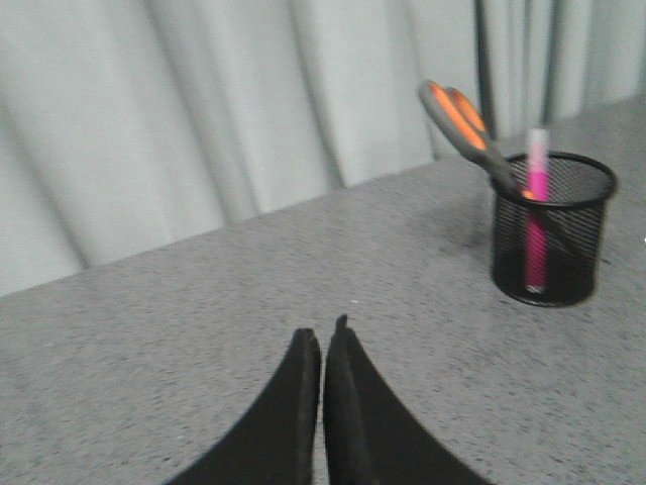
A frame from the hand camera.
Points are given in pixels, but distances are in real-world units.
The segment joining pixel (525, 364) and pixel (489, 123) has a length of 0.436 m.
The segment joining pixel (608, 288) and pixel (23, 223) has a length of 0.529 m.
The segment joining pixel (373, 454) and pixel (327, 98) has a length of 0.537 m.
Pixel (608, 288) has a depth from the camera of 0.407 m.
